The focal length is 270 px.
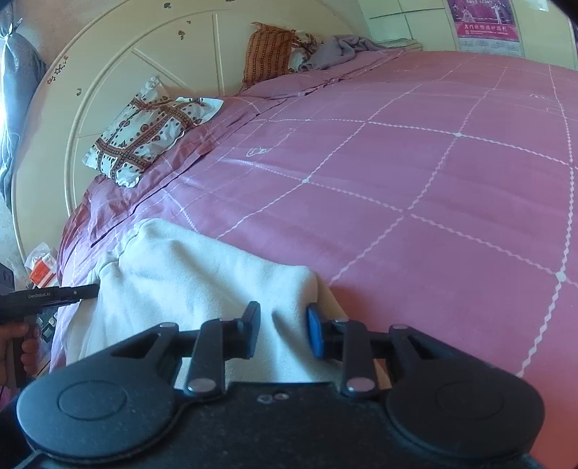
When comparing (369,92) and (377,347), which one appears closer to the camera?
(377,347)

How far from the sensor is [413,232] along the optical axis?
0.820 feet

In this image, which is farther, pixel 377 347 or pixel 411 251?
pixel 411 251

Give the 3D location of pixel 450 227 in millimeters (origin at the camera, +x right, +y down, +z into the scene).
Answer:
(171, -18, 234)

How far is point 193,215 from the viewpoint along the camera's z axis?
1.510 feet

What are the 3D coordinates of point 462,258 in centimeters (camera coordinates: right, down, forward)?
(16.3, 1.2, 20.4)

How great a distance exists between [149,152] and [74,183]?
0.417 m

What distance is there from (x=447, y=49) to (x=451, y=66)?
1.010m

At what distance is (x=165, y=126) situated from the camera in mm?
725

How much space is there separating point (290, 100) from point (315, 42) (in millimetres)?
692

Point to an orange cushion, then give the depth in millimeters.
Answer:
(269,51), 957 millimeters

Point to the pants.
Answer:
(188, 267)

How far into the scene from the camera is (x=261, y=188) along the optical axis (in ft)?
1.452

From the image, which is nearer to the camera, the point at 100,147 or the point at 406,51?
the point at 100,147

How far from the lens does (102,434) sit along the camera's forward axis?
0.033 metres

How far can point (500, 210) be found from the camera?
0.703ft

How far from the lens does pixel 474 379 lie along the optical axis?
5.0 centimetres

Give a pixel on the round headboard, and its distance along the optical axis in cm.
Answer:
(145, 54), 76.2 cm

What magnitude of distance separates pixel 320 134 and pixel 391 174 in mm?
220

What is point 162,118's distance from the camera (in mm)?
728
